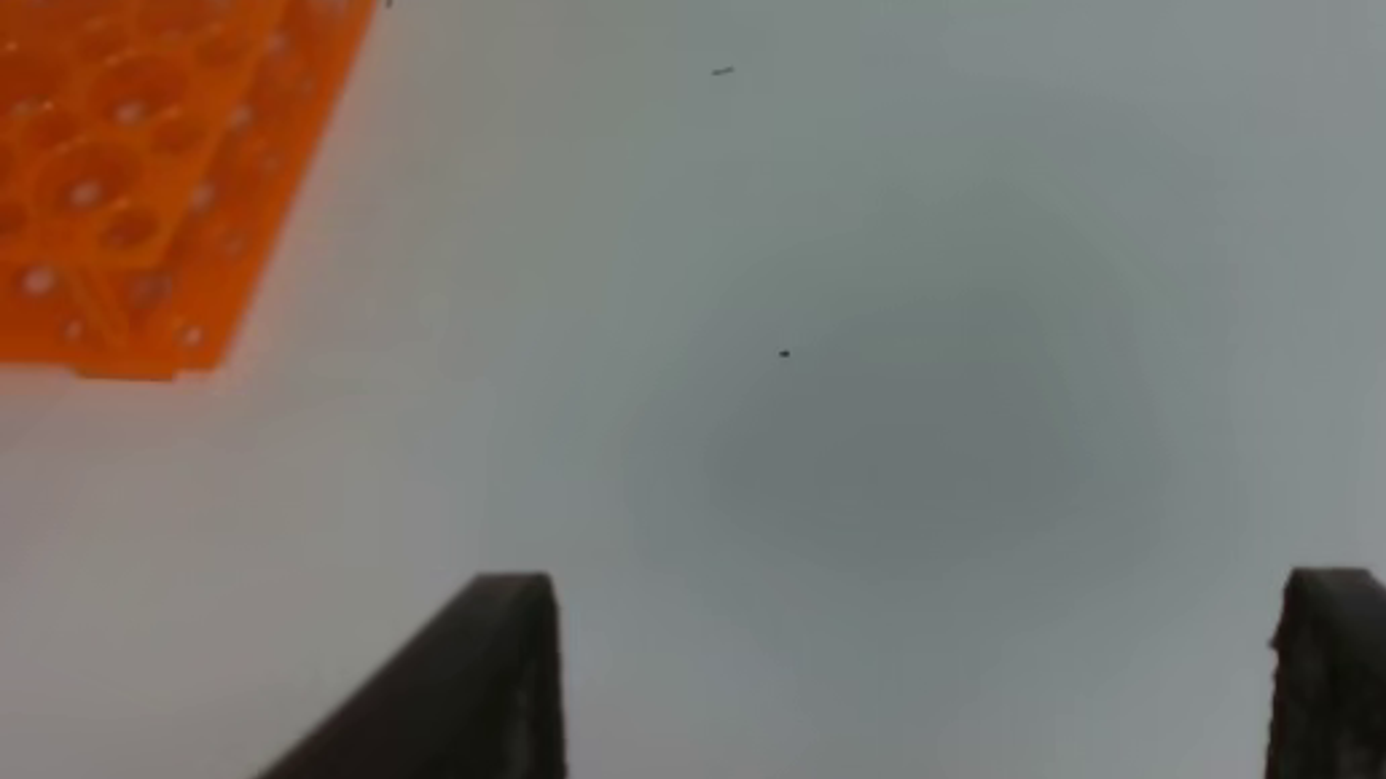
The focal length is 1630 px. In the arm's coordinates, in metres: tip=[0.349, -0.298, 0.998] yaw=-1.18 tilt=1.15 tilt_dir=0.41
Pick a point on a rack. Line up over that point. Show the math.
Rack: at (135, 159)
Going straight down, the gripper lands: below the picture
Error right in the picture ≈ -0.194 m
Error up in the picture ≈ 0.264 m
Picture right, in the arm's axes = (cos(yaw), sin(yaw)) = (cos(-1.18), sin(-1.18)) = (0.381, -0.925)
Picture up, in the arm's axes = (-sin(yaw), cos(yaw)) = (0.925, 0.381)
Move = error right × picture right + error up × picture up = -0.194 × (0.381, -0.925) + 0.264 × (0.925, 0.381) = (0.170, 0.280) m
Goal = tip + move = (0.349, -0.298) + (0.170, 0.280) = (0.519, -0.018) m
Length of the move = √(0.170² + 0.280²) = 0.328 m
Lined up already (within 0.02 m)? 0.328 ≥ 0.02, so no
